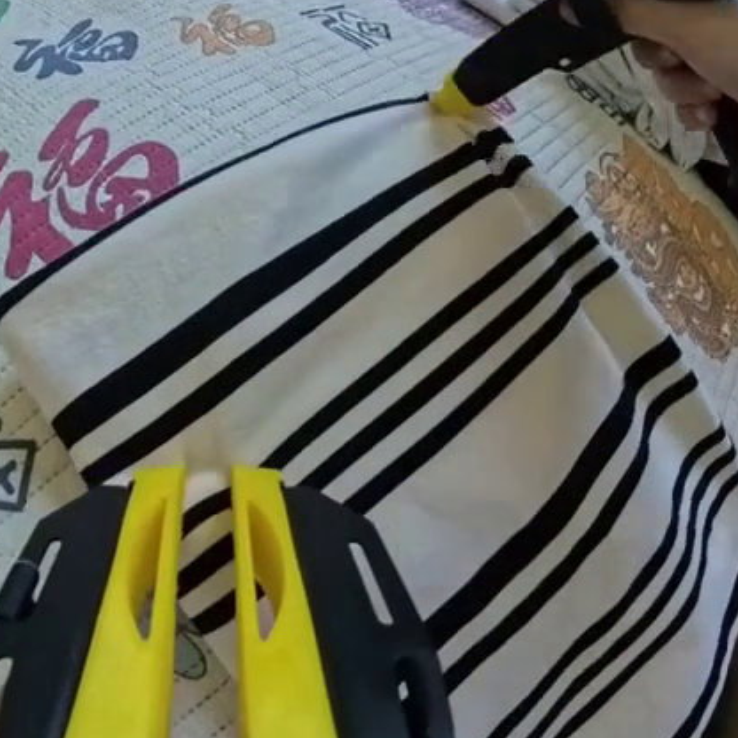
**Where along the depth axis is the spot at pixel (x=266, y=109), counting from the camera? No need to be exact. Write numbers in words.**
Thirty-three centimetres.

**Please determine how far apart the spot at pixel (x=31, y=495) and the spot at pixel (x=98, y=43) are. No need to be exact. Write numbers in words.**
Thirty-seven centimetres.

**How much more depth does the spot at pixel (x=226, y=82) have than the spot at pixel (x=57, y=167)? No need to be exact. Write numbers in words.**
Seven centimetres.

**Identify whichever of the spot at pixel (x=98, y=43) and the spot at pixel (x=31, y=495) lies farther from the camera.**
The spot at pixel (x=98, y=43).

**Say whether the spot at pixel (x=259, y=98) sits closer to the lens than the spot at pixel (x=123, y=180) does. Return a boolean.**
False

